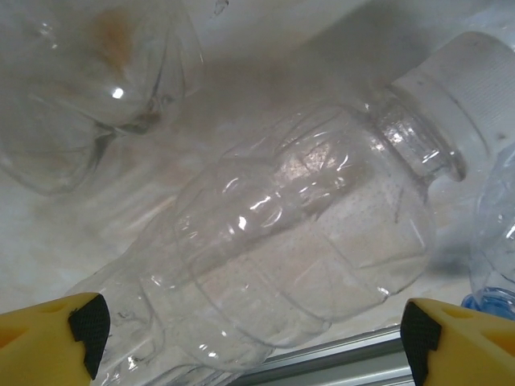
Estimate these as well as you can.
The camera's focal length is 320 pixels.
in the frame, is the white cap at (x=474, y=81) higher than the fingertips yes
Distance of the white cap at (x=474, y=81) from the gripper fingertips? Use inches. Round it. 3 in
